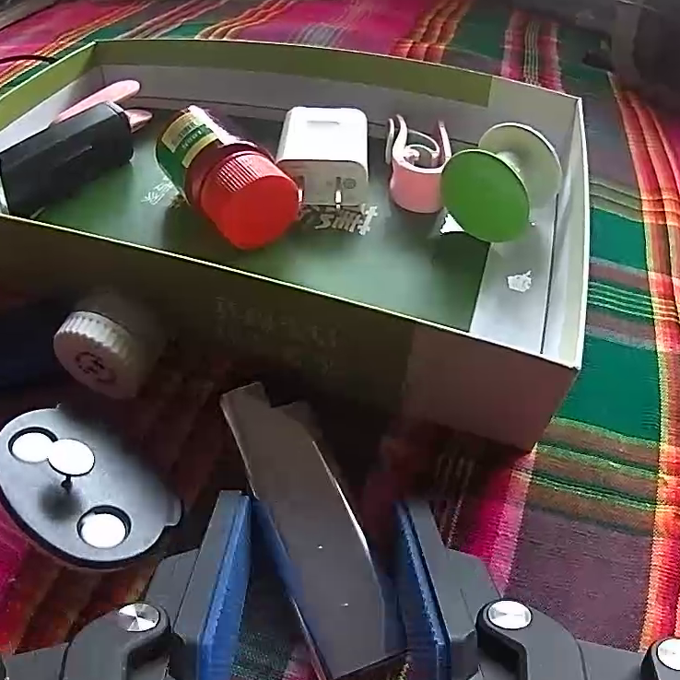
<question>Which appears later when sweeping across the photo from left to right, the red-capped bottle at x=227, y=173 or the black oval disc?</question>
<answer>the red-capped bottle</answer>
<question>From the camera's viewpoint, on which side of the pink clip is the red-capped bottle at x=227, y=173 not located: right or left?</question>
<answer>right</answer>
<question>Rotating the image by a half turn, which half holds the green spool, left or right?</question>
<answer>left</answer>
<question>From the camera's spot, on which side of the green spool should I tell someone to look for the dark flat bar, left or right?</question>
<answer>left</answer>
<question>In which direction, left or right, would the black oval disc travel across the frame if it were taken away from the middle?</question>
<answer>left</answer>
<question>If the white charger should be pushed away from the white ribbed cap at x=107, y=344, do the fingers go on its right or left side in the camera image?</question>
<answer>left</answer>
